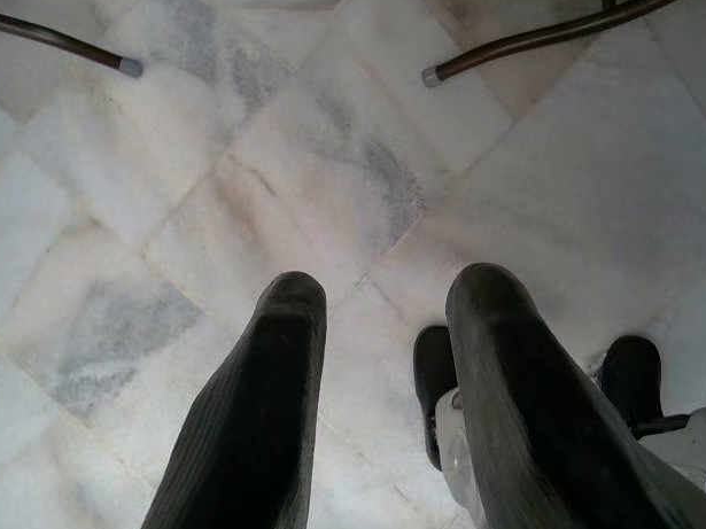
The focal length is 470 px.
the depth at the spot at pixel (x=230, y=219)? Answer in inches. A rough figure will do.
Maybe 26 in.
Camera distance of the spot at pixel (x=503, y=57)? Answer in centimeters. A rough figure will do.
It's roughly 63 cm from the lens.
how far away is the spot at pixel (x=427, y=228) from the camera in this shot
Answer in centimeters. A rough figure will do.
Approximately 64 cm.
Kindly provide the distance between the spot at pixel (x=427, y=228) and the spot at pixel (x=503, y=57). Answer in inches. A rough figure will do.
Straight line: 10 in.
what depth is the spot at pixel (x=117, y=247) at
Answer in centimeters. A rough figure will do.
About 67 cm from the camera.
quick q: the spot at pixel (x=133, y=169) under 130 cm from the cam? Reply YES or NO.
YES
